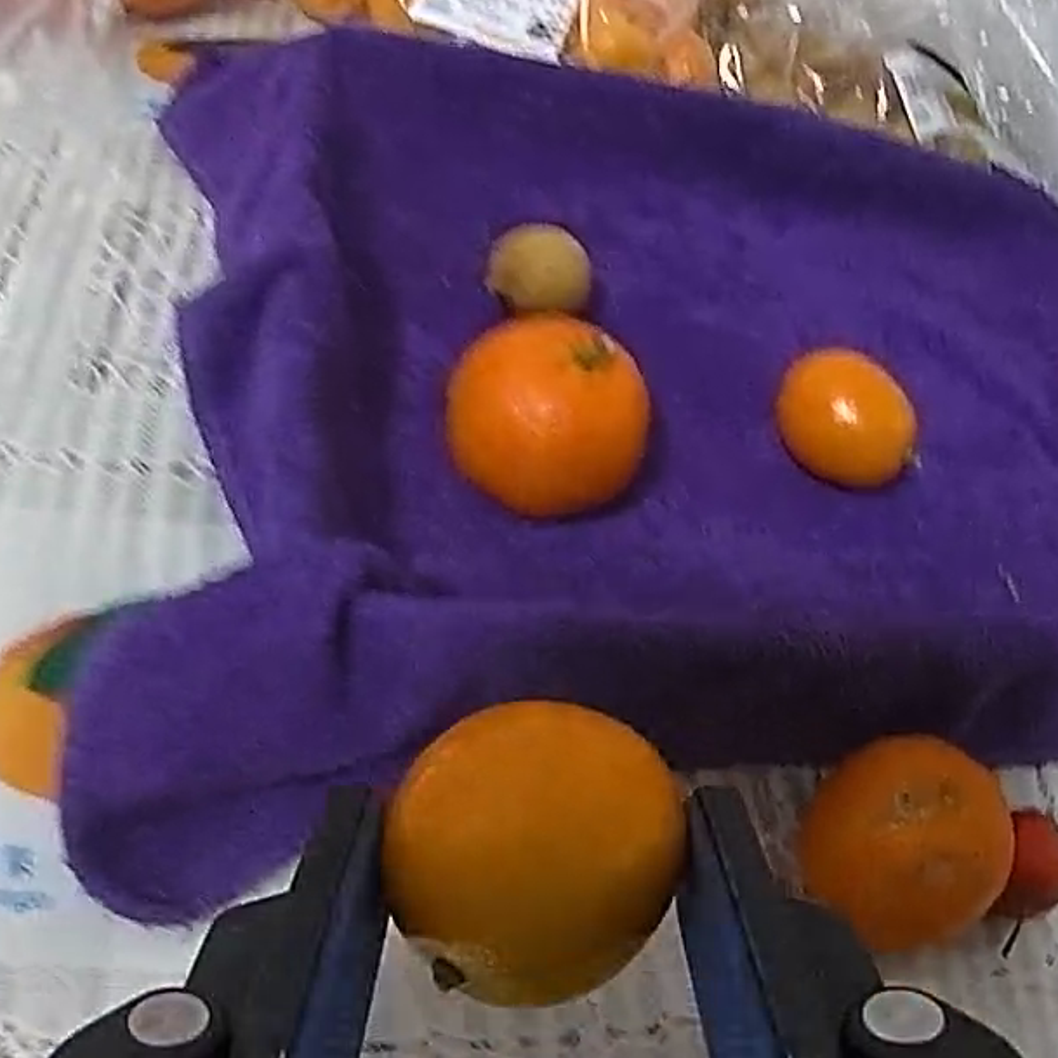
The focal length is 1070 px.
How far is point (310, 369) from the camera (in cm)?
19.6
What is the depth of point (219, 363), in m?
0.202
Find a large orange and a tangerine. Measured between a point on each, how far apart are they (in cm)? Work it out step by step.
Large orange: at (532, 841), depth ~ 10.4 cm
Tangerine: at (551, 417), depth ~ 20.8 cm
Offset across the image ~ 5.4 cm
Depth offset = 20.8 - 10.4 = 10.4 cm
Total distance = sqrt(offset across the image**2 + depth offset**2) = sqrt(5.4**2 + 10.4**2) = 11.7 cm
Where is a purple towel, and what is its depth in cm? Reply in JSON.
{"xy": [301, 332], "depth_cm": 20.0}
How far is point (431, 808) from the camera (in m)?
0.107
